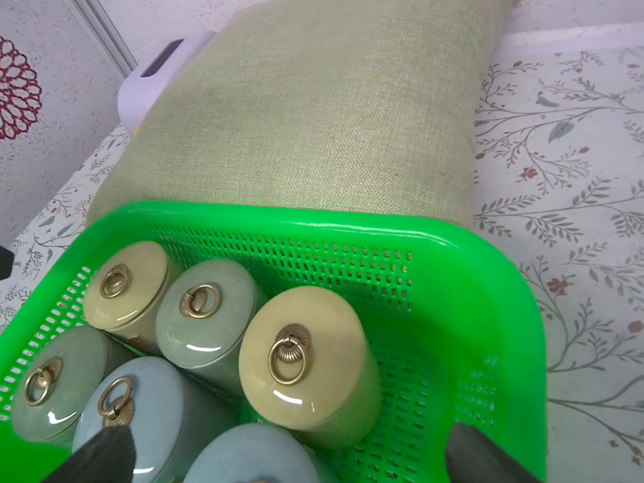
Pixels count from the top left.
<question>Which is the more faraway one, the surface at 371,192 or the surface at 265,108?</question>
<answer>The surface at 265,108.</answer>
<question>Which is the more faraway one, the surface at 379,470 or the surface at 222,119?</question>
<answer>The surface at 222,119.</answer>
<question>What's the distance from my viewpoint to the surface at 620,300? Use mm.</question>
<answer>262 mm.</answer>
